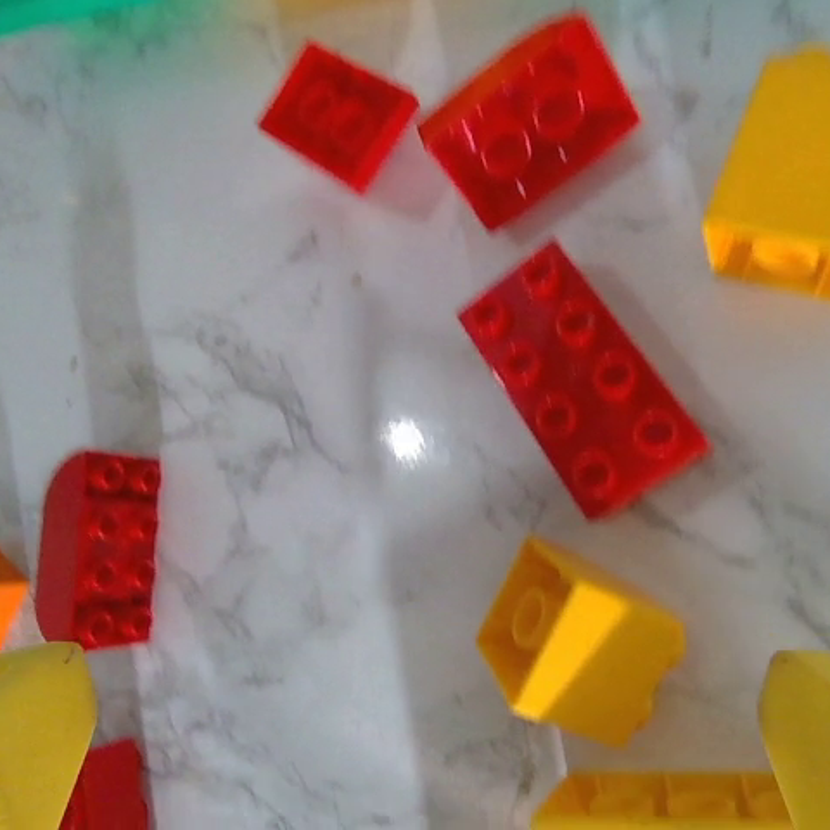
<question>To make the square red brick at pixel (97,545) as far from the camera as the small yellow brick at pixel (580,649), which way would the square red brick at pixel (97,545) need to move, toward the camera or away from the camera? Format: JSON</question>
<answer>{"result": "toward the camera"}</answer>
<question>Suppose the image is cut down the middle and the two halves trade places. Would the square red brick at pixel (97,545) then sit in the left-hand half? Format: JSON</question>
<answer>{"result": "no"}</answer>
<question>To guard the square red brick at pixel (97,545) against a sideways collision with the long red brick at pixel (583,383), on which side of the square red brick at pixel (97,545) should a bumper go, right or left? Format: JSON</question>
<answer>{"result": "right"}</answer>
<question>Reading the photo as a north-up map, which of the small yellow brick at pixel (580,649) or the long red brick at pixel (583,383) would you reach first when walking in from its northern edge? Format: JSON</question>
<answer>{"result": "the long red brick"}</answer>
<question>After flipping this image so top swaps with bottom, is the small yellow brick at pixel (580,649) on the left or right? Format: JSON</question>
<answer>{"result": "right"}</answer>
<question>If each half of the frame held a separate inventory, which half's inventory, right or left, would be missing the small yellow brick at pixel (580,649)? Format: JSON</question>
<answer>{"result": "left"}</answer>
